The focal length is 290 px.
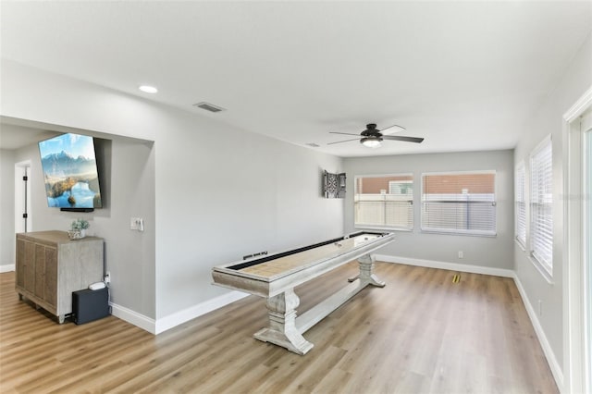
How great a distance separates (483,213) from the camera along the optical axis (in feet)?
19.2

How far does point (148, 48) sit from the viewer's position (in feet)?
6.56

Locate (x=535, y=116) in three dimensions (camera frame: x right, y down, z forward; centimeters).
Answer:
(279, -93, 340)

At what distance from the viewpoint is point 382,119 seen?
12.3 feet

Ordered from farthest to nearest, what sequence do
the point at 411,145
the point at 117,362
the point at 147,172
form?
the point at 411,145
the point at 147,172
the point at 117,362

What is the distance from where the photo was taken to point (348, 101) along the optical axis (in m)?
3.08

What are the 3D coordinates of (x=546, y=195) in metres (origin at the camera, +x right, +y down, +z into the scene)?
(2.52, -0.01, 2.94)

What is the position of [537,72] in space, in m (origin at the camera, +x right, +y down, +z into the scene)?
(1.92, -0.99, 2.31)

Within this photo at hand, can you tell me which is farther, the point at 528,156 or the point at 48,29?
the point at 528,156

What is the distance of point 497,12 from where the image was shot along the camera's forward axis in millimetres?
1573

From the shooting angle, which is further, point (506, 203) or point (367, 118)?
point (506, 203)

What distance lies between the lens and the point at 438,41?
6.14ft

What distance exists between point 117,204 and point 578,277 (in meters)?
4.42

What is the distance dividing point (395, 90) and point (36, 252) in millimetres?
4716

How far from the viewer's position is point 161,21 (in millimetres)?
1696

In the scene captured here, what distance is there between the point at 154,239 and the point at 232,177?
4.53ft

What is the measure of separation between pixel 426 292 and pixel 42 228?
6.60 m

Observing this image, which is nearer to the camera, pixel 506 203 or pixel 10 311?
pixel 10 311

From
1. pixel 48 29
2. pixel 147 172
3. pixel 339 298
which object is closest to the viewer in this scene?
pixel 48 29

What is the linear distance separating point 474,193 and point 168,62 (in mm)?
6016

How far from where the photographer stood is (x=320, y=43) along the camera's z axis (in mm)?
1917

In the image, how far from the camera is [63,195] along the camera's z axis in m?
4.24

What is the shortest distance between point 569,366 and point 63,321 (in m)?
4.81
